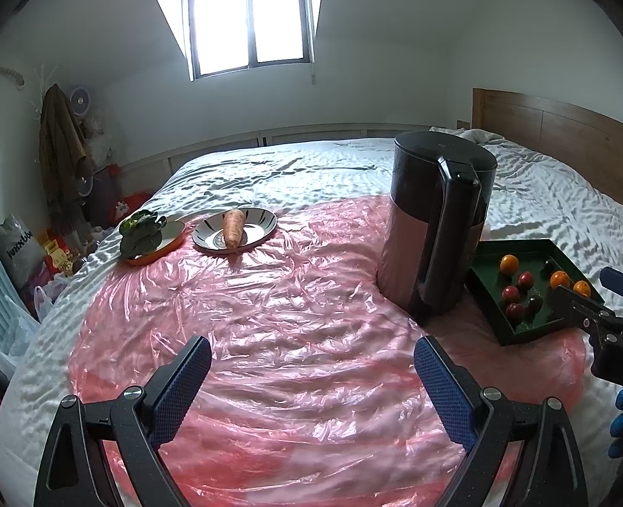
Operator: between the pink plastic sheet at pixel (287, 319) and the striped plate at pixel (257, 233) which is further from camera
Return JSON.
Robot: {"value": "striped plate"}
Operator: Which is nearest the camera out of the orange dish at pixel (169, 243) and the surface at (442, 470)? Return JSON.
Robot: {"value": "surface at (442, 470)"}
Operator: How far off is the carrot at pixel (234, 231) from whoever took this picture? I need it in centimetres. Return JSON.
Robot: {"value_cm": 48.5}
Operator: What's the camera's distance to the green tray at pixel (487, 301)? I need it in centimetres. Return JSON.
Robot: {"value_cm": 31.0}
